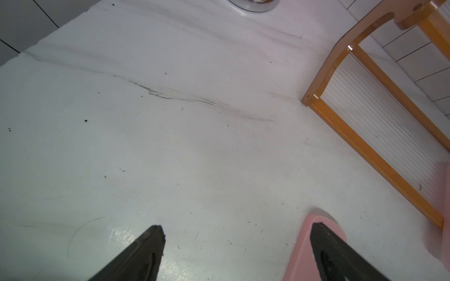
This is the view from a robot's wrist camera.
### What's the horizontal offset of the pink case at pixel (302, 269) from the tool tip in this view in inches?
Right: 4.3 in

### how far away is the pink case at pixel (302, 269) from the camera in this shot
Report lengths in inches.
Approximately 9.5 in

### need the TCP aimed at the pink case at pixel (302, 269), camera frame up or down?
Down

